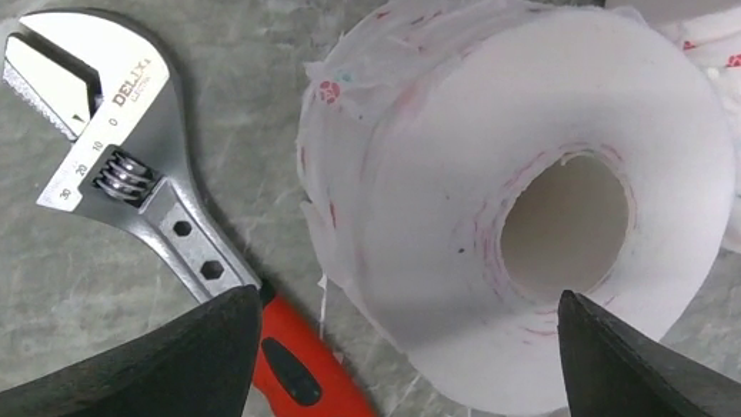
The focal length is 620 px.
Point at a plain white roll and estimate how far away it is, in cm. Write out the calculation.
Pixel: (516, 143)
Endpoints: (366, 314), (660, 35)
Apparent size = √((660 − 366)² + (314 − 35)²) = 405 px
Real size ≈ 9.9 cm
Distance = focal length × real size / apparent size = 620 × 9.9 / 405 = 15.2 cm
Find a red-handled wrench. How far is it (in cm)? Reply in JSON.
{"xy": [87, 64], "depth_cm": 20.0}
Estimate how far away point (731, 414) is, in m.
0.076
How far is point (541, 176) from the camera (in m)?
0.161
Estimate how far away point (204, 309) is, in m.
0.124
